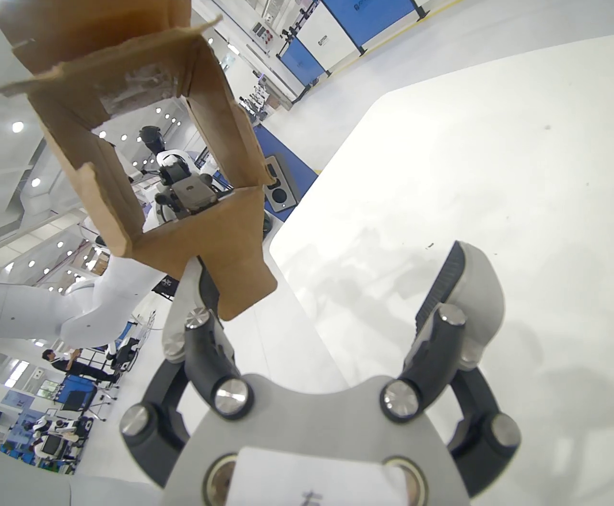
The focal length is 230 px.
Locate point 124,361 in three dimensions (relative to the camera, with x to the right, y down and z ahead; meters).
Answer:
(-3.637, 2.294, 4.069)

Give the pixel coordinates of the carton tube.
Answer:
(216, 110)

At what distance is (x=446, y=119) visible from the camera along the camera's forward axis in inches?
16.74

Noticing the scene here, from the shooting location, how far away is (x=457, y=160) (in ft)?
1.165

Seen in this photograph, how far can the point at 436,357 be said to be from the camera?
0.206ft

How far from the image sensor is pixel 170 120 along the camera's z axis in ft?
16.971

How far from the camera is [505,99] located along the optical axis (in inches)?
13.67

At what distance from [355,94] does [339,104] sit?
32.1 cm

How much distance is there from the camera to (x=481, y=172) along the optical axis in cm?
31.3

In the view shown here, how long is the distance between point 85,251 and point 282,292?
6007 mm

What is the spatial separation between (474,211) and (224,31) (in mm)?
6663

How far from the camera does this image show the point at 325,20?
155.59 inches

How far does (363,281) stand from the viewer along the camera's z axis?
1.171ft

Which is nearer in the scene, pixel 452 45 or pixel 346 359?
pixel 346 359

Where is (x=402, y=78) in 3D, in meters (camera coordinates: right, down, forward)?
(0.900, -1.686, 2.338)

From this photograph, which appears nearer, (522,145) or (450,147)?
(522,145)

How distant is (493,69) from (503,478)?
0.585 meters

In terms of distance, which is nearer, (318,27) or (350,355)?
(350,355)
